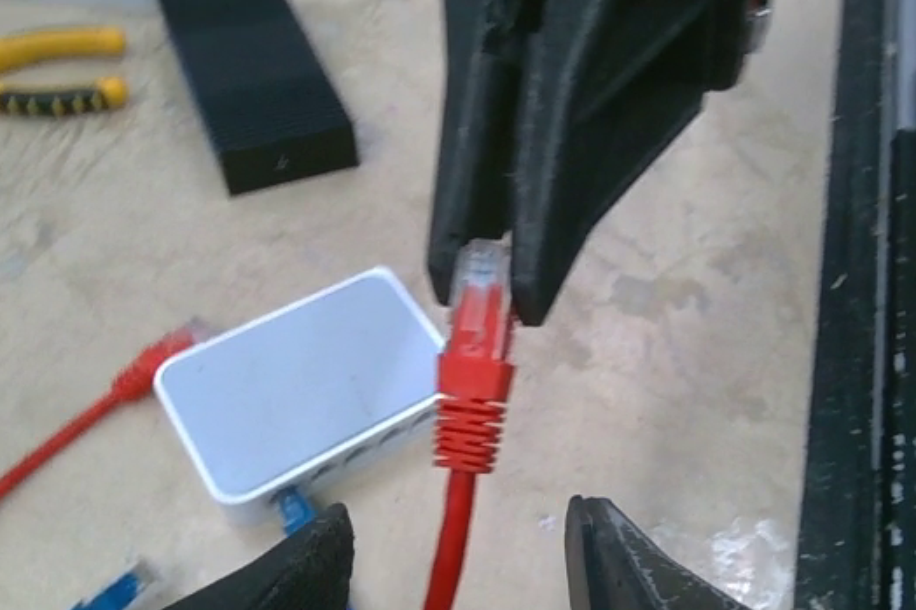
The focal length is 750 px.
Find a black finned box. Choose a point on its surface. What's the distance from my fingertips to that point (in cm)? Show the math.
Where the fingertips would meet: at (471, 514), depth ≈ 14.8 cm
Black finned box: at (275, 121), depth ≈ 35.3 cm
Ahead = object depth - fingertip depth = 35.3 - 14.8 = 20.5 cm
Right of the fingertips ≈ -10.4 cm
Down from the fingertips ≈ -15.1 cm
Straight-line distance = √(ahead² + right² + down²) = √(20.5² + (-10.4)² + (-15.1)²) = 27.5 cm
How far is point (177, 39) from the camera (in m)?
0.38
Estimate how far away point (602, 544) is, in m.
0.12
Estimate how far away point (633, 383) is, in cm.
32.8
